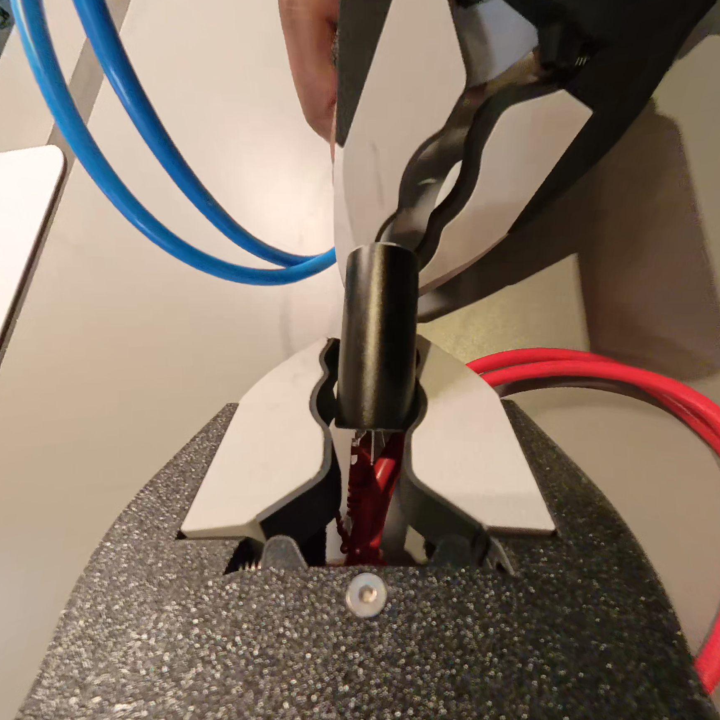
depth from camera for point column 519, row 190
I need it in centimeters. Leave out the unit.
11.6

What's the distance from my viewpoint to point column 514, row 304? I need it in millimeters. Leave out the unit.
149

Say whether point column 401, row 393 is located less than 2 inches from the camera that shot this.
No.

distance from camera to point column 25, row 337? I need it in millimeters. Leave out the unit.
255

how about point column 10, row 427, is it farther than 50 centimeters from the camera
No.

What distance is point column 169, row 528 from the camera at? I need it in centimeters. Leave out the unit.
6.3

